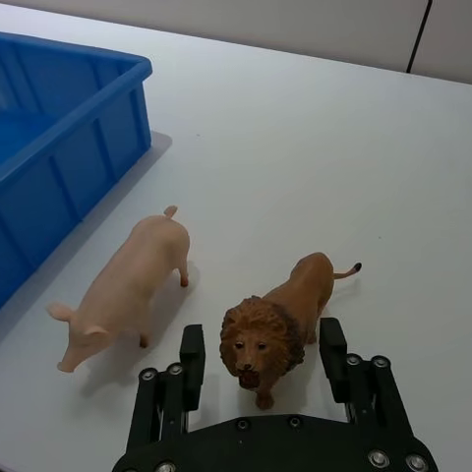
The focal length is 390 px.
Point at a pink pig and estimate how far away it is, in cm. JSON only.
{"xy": [116, 302], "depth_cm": 17.8}
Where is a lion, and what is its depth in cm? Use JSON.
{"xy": [266, 331], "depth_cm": 16.4}
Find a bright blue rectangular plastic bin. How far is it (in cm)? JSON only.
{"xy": [43, 118], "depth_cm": 35.8}
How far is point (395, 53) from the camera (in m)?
0.458
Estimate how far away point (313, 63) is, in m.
0.465
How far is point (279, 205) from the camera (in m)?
0.295
